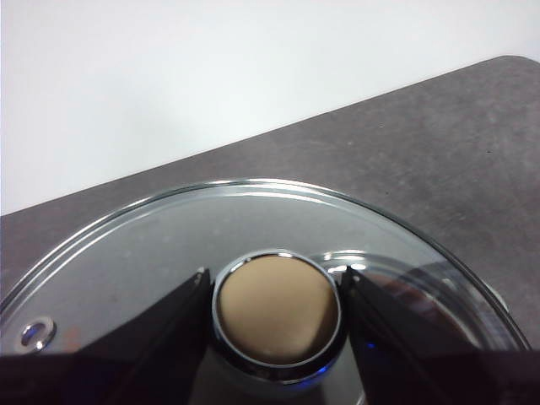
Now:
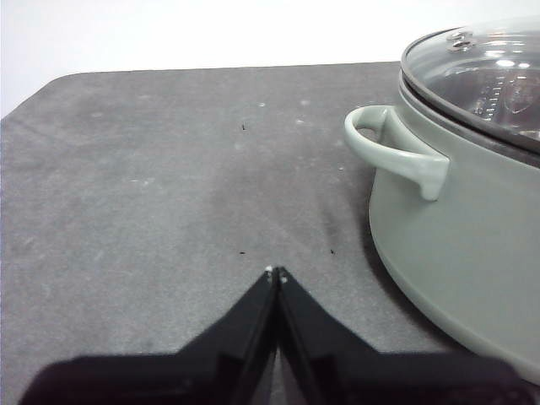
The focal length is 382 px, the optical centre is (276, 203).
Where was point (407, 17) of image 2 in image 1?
[241, 114]
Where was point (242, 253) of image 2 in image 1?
out of view
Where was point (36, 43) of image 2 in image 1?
out of view
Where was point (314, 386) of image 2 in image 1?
on the gripper
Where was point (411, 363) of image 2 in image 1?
on the gripper
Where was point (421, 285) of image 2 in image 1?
out of view
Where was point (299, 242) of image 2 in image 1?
out of view
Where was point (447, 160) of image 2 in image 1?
out of view
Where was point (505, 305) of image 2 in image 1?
out of view
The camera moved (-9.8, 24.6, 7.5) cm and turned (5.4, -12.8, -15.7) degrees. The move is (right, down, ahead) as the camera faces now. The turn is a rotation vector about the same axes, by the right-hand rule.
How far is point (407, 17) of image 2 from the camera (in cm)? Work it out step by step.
In image 1: (241, 114)
Lens distortion: small
Without the rotation = (241, 114) rotated by (-5.4, 12.8, 15.7) degrees = (346, 156)
Parallax in y = 156 - 17 = 139 px
Pixels from centre = 156 - 203 = -47 px
Depth = (focal length * move down - pixels from centre * move ahead) / parallax = (382 * 24.6 - (-47) * 7.5) / 139 = (9397.2 - (-352.5)) / 139 = 9749.7 / 139 = 70.1 cm
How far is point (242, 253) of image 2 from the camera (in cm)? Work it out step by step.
In image 1: out of view, so can't triangulate
Depth by eye ≈ 30.9 cm
